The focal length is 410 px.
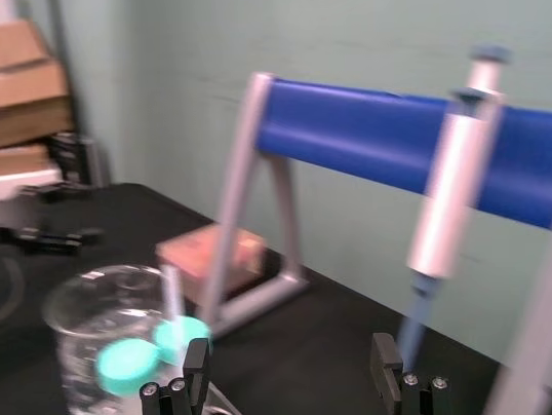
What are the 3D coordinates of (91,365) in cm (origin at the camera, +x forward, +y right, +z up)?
(27.9, -12.9, -11.1)

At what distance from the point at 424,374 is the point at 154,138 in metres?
1.214

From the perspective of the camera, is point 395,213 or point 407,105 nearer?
point 407,105

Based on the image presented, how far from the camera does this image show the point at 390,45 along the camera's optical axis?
69.8 cm

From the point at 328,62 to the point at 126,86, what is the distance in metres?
0.922

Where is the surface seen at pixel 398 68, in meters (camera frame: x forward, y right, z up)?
(0.697, 0.210, 0.239)

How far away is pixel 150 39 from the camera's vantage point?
1242 mm

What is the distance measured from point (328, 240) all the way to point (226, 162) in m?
0.383

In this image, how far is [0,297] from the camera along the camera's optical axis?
0.495 m

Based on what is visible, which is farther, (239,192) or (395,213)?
(395,213)

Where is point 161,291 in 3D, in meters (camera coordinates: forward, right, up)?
(0.354, -0.101, -0.074)

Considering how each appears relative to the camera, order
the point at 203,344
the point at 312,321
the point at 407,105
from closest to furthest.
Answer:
the point at 203,344, the point at 407,105, the point at 312,321

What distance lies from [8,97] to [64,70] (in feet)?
2.072

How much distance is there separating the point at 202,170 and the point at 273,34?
1.594 feet

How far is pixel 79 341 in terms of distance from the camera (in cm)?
26.8

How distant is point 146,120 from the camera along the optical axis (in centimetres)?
140.7

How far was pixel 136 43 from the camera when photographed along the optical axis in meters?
1.313

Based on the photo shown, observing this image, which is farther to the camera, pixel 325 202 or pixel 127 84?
pixel 127 84

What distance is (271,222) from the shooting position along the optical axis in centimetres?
106.0

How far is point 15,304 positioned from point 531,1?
0.771m

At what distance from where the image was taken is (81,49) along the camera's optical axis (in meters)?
1.648

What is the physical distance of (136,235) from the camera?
26.44 inches

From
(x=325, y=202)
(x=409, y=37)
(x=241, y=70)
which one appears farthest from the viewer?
(x=241, y=70)
